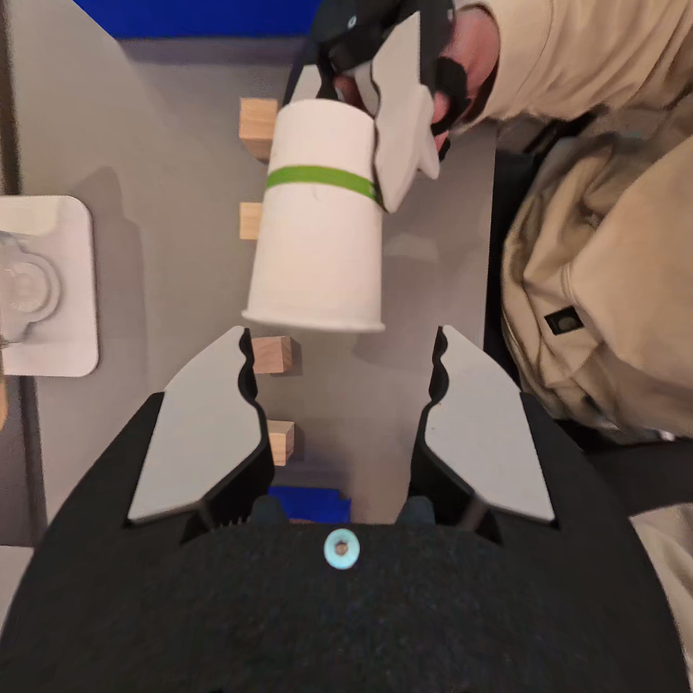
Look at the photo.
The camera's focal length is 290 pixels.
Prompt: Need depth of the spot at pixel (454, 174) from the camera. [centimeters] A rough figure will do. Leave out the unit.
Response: 33

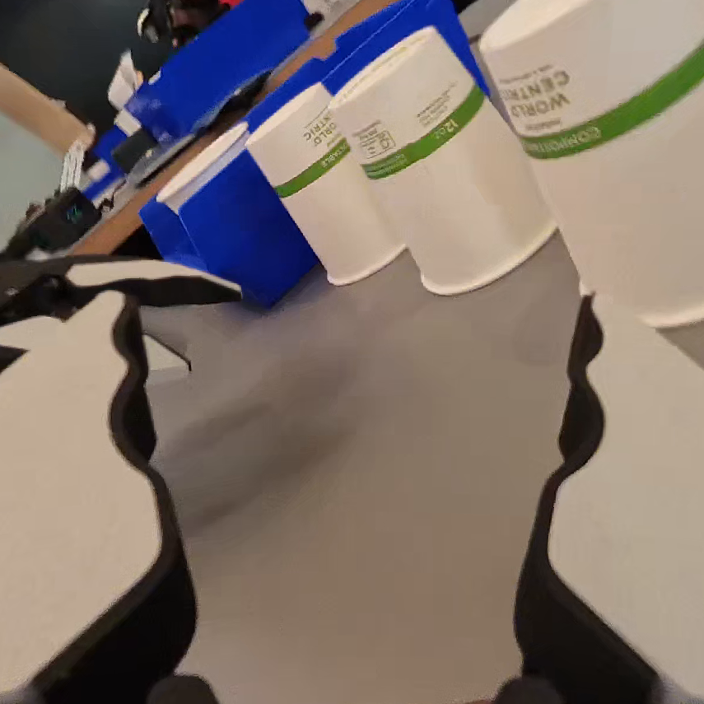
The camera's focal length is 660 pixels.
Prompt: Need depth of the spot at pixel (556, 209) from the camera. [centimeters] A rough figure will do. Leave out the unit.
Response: 23

